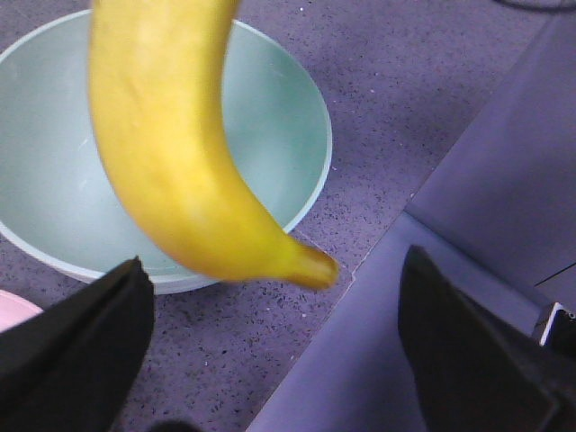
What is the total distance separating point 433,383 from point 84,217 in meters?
0.257

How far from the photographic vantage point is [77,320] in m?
0.079

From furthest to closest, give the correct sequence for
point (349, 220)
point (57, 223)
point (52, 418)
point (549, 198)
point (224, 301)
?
point (549, 198) > point (349, 220) > point (224, 301) > point (57, 223) > point (52, 418)

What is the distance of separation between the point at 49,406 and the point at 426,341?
0.076 m

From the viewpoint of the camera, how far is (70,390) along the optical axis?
3.02 inches

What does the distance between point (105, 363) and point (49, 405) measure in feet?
0.054

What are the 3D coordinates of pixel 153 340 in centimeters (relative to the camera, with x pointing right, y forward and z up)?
(-8.4, 27.6, -9.0)

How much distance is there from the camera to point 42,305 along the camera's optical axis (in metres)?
0.273

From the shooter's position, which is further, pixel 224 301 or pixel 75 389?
pixel 224 301

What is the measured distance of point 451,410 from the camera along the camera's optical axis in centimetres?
9.0

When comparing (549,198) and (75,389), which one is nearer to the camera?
(75,389)

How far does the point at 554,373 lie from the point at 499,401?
0.036 ft

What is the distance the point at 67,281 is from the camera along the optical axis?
0.930 ft

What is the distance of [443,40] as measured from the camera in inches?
19.61

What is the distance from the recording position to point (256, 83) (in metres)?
0.315

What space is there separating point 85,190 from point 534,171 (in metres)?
0.766

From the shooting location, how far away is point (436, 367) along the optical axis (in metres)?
0.097

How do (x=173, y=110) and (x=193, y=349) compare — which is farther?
(x=193, y=349)

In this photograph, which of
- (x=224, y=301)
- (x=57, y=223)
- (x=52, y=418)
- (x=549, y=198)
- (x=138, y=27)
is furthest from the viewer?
(x=549, y=198)

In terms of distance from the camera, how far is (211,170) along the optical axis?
134 mm

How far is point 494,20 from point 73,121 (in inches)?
19.18

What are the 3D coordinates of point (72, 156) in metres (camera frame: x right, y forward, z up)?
(-0.149, 0.306, 0.027)

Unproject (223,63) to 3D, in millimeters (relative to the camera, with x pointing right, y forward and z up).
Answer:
(-20, 134, 40)
